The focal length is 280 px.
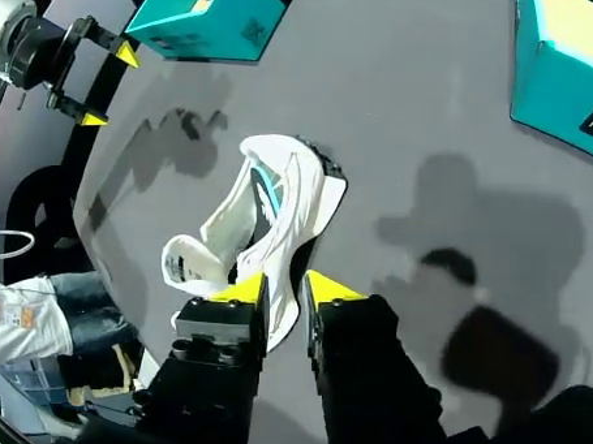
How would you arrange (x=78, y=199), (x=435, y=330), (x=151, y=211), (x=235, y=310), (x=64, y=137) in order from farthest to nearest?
(x=64, y=137) > (x=78, y=199) > (x=151, y=211) > (x=435, y=330) > (x=235, y=310)

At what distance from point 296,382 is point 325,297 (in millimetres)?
297

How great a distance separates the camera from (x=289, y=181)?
253mm

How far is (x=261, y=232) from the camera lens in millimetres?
341

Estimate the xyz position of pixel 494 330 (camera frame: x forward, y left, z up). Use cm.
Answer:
(22.6, -21.2, -12.7)

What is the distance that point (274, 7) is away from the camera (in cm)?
36.9

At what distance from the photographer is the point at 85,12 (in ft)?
4.299

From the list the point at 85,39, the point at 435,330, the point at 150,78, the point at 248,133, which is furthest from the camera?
the point at 85,39

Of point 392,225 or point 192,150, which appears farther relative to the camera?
point 192,150

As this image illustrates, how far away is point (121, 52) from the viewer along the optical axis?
0.239m

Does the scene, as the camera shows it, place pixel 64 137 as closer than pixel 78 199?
No

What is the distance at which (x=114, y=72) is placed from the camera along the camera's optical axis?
1.777 meters

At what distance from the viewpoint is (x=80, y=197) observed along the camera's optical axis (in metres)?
0.755

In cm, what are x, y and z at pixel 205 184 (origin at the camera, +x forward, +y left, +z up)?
(43.6, 15.0, 6.0)

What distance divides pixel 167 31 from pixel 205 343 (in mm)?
541

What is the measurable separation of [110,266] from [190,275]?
496 millimetres

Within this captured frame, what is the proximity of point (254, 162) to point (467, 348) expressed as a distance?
1.008 ft

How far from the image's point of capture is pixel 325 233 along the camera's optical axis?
0.331 meters

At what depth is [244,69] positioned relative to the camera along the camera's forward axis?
425 mm

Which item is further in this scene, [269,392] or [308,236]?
[269,392]

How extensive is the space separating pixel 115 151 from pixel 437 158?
0.763 m

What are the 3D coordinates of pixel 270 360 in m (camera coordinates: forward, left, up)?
(0.349, 0.033, -0.193)

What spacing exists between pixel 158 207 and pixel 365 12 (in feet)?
1.674
